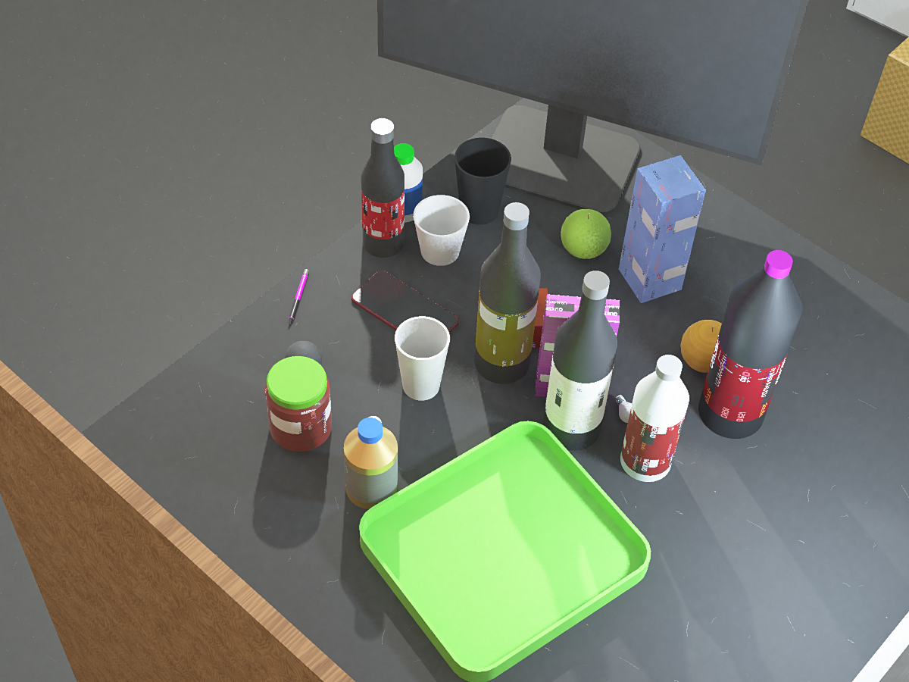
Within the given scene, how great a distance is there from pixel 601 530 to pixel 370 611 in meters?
0.31

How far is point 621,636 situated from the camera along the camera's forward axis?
69.14 inches

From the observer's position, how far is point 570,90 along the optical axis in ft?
6.93

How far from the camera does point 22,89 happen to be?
334.8cm

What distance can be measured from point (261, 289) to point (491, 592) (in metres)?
1.37

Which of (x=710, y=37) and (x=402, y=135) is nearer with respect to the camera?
(x=710, y=37)

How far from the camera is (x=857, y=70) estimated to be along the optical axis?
11.417 ft

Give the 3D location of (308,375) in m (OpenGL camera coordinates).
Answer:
(-0.183, -0.043, -1.840)

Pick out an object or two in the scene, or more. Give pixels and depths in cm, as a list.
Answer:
- bottle [382, 195]: 200.1 cm

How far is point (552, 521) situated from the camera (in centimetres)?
184.6

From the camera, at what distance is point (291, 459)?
1.89m

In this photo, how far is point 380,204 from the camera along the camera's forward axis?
2.02 meters

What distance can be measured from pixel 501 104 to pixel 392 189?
1426 millimetres

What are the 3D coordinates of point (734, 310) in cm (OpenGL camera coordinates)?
(33.7, 3.7, -176.6)

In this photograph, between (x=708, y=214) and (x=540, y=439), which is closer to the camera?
(x=540, y=439)

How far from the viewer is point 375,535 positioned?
1825 mm

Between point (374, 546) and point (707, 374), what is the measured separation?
1.599ft

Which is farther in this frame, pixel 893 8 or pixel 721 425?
pixel 893 8
